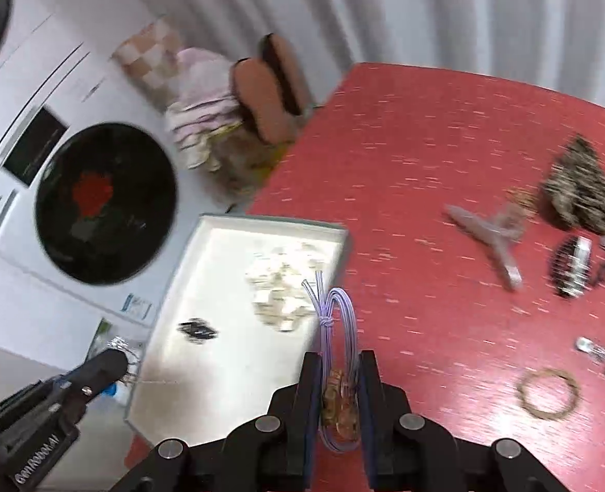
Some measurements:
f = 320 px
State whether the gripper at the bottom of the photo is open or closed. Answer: The gripper is nearly closed, with its fingers around a looped cord.
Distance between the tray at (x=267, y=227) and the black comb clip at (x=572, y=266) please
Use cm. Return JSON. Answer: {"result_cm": 32.6}
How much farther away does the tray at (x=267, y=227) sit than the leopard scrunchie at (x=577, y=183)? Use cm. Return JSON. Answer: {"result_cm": 14.6}
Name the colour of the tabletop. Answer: The tabletop is red.
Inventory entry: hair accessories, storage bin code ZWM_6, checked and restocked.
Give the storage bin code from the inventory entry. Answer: ZWM_6
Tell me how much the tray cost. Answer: Can't tell from the photo.
